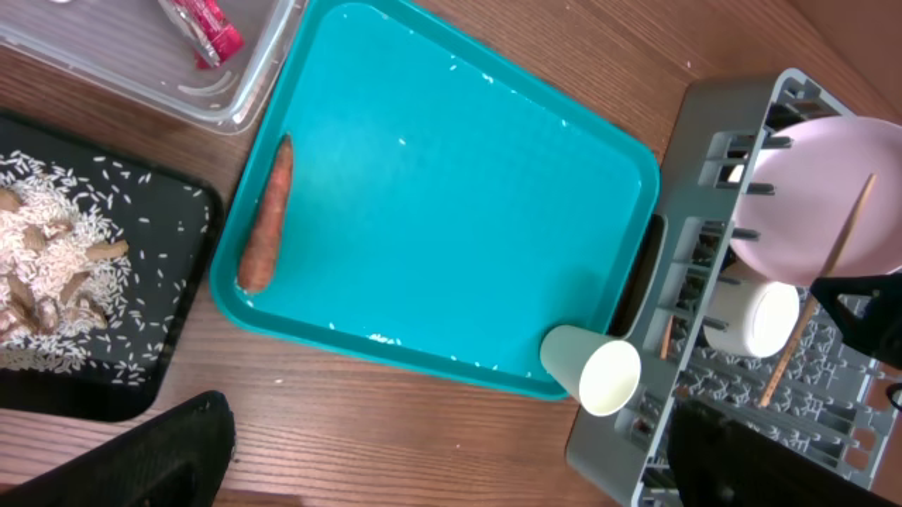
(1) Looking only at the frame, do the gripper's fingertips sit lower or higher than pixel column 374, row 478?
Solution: Higher.
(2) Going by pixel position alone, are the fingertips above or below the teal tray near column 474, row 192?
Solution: Below.
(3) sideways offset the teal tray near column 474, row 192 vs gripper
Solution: Right 0.021m.
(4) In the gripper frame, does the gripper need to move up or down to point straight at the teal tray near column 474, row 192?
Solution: Down.
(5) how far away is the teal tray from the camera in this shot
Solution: 0.446m.
